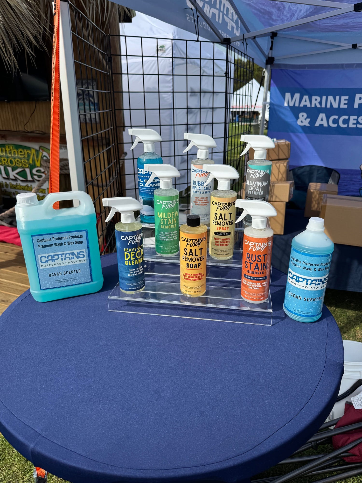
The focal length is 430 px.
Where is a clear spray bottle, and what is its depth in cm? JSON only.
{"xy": [256, 249], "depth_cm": 95.8}
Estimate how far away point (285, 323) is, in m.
1.001
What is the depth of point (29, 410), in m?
0.793
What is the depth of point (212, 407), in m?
0.797
